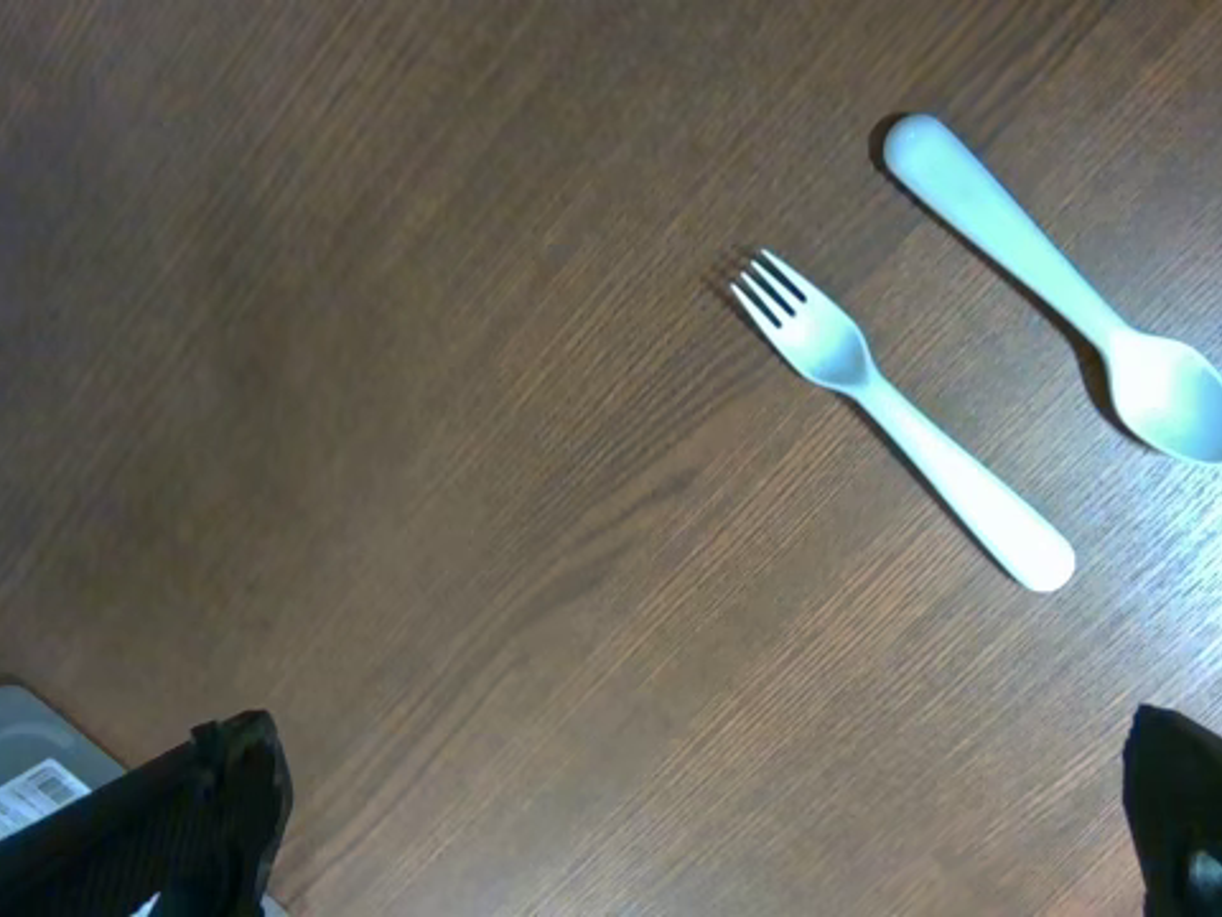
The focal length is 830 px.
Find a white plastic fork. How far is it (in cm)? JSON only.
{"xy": [897, 421], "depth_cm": 29.4}
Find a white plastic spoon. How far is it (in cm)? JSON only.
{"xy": [1062, 286], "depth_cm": 28.0}
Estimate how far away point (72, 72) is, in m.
0.30
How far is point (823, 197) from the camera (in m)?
0.29
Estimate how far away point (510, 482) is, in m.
0.32
